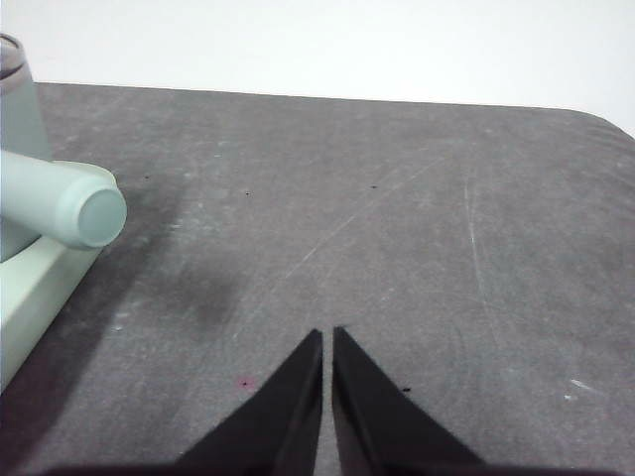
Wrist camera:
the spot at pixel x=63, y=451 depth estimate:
20.9cm.
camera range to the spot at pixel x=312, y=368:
9.8cm.
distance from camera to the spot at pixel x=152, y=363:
25.5cm.
